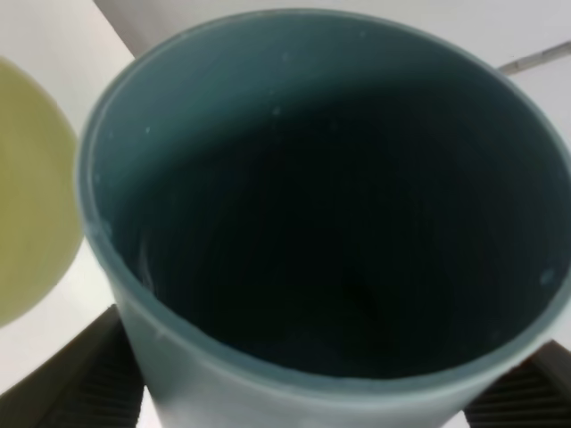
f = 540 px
Which is closer to the camera if you compare the surface at <83, 58> and the surface at <43, 349>? Reply in plain English.
The nearer to the camera, of the surface at <83, 58> and the surface at <43, 349>, is the surface at <43, 349>.
Report the depth value at the surface at <569, 114>. Reply in plain English.
The range from the camera to the surface at <569, 114> is 12.4 inches.
How much distance separates the camera from the surface at <301, 123>? Reply in plain English.
The surface at <301, 123> has a depth from the camera of 4.6 inches.
